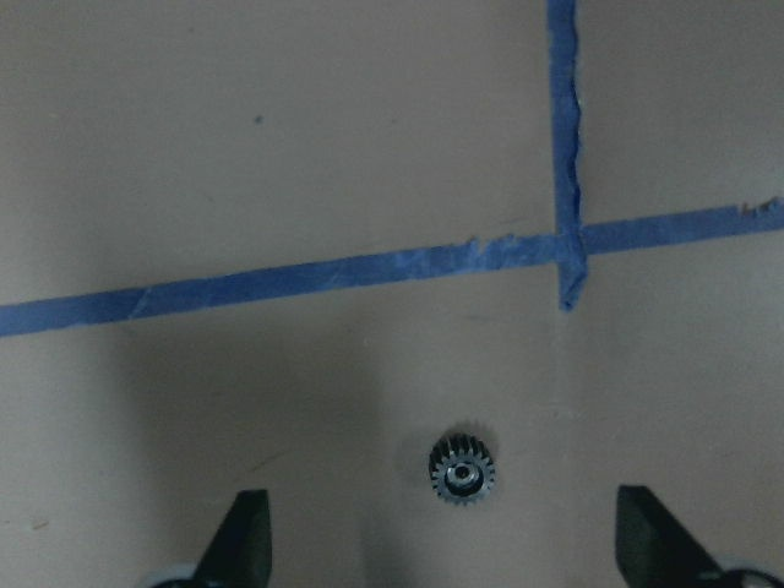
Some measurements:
[INFO] the small dark bearing gear width, estimated (centimetres): 2.1
